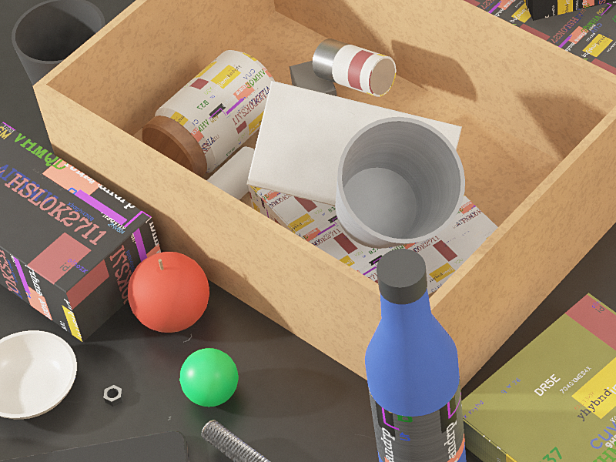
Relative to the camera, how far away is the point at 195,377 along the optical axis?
1321 millimetres

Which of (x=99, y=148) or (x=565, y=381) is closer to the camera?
(x=565, y=381)

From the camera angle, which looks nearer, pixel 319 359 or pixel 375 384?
pixel 375 384

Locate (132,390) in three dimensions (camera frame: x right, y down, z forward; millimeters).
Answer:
(-130, 118, 1367)

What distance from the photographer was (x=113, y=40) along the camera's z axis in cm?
145.1

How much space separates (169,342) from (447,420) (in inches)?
10.77

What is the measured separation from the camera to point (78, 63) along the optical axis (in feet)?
4.692

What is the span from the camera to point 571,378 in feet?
4.231

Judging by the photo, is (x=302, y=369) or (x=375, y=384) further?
(x=302, y=369)

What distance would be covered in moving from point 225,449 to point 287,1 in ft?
1.487

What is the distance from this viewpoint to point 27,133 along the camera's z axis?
154.9 cm

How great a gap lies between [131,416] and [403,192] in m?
0.258

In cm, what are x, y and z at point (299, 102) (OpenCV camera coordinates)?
(-0.6, -9.3, 134.1)

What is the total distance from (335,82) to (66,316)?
0.951ft

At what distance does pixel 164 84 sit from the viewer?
1.530 meters

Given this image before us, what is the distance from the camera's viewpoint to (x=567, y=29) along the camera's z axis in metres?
1.519

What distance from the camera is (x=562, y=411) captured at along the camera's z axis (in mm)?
1273
